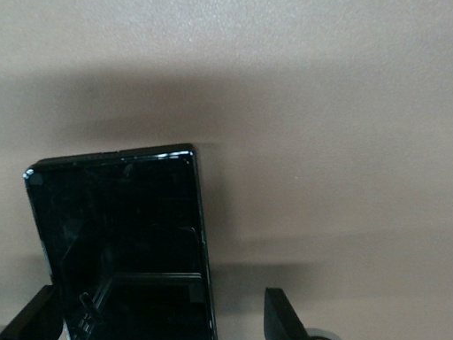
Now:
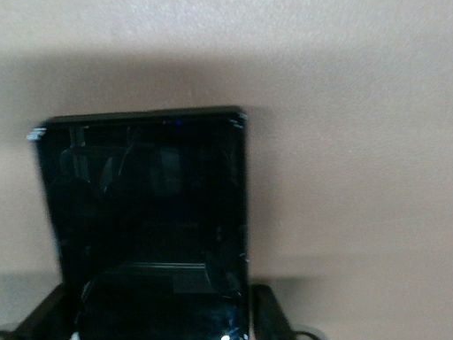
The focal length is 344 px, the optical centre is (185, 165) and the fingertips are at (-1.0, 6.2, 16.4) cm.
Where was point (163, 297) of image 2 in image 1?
[144, 299]
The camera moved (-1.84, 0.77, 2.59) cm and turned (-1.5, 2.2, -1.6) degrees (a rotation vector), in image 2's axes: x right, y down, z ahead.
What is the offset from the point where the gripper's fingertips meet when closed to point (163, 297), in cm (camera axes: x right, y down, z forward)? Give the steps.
Match in image 1: (144, 299)
Lens distortion: small
Without the rotation = (144, 299) rotated by (1.5, -2.2, 1.6) degrees = (127, 288)
Disparity in x = 127 - 163 = -36 px
Pixels from centre = 127 - 185 = -58 px
Depth = (focal length * move right - pixels from centre * move ahead) / disparity = (344 * (-1.84) - (-58) * 2.59) / (-36) = (-632.96 - (-150.22)) / (-36) = -482.74 / (-36) = 13.4 cm
Right of the camera = (x - centre x) * depth / focal length = (163 - 185) * 13.4 / 344 = -0.9 cm
Down from the camera = (y - centre y) * depth / focal length = (297 - 165) * 13.4 / 344 = 5.1 cm
From the fingertips = (right, down, depth) - fingertips = (-0.9, 5.1, 13.4) - (-1.0, 6.2, 16.4) = (0.1, -1.1, -3.0) cm
Is that point where the fingertips would close? maybe
